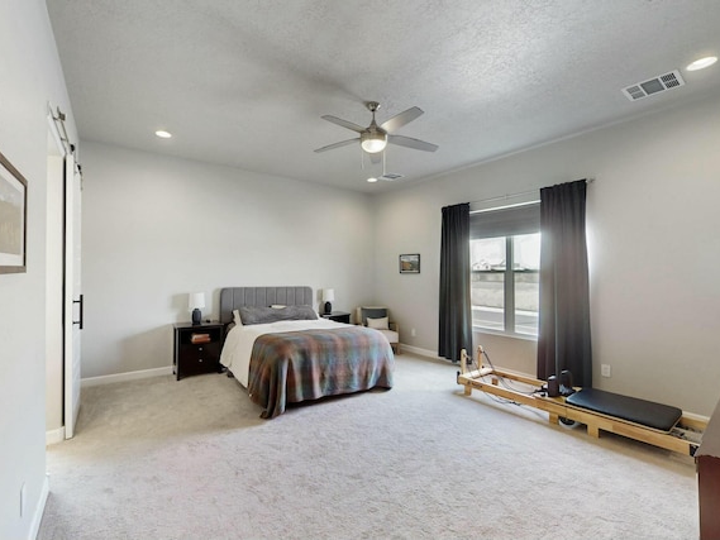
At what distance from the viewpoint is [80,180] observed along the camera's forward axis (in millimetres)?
3718

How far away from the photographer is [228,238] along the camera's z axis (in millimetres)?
5405

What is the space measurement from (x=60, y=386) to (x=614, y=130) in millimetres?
5714

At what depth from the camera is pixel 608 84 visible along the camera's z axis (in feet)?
9.55

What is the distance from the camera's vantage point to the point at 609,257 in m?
3.72

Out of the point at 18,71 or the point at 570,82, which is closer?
the point at 18,71

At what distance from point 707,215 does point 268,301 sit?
5339mm

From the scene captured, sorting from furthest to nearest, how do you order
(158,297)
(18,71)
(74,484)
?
(158,297) → (74,484) → (18,71)

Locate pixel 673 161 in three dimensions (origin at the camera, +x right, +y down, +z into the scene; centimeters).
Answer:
(300, -104, 329)

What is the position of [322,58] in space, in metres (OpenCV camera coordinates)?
(-0.28, -1.57, 2.64)

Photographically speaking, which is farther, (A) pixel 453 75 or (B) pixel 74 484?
(A) pixel 453 75

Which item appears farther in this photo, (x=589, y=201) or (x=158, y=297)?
(x=158, y=297)

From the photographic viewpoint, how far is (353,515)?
203 cm

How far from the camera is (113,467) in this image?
255 cm

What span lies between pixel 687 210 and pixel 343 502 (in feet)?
12.7

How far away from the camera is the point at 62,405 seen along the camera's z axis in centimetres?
293

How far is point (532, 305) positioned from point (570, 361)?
89cm

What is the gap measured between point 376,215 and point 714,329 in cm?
510

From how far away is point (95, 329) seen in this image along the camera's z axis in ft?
14.5

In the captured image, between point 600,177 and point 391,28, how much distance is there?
9.54ft

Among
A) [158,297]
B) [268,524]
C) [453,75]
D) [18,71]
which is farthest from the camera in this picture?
[158,297]

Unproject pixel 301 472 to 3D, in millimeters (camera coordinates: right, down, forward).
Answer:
(-403, 1411, 2471)

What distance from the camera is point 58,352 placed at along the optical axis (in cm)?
285
